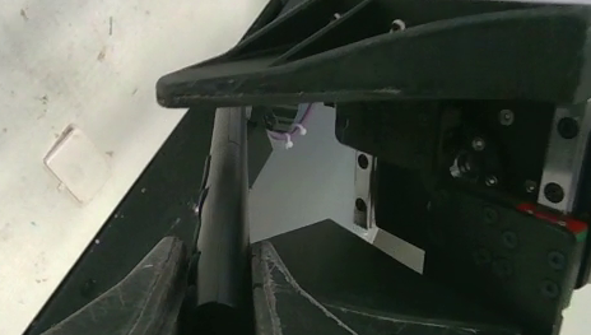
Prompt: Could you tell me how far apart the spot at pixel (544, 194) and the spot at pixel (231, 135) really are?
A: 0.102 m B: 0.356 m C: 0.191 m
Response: A

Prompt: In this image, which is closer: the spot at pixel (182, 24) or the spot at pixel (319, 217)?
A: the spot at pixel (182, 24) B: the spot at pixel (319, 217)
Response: A

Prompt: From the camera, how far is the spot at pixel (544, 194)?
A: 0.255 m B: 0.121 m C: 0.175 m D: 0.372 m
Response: C

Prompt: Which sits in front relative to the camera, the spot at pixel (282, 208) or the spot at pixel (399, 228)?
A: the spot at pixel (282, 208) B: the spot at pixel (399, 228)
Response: B

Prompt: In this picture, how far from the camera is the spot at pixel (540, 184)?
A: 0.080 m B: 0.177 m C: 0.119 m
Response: B

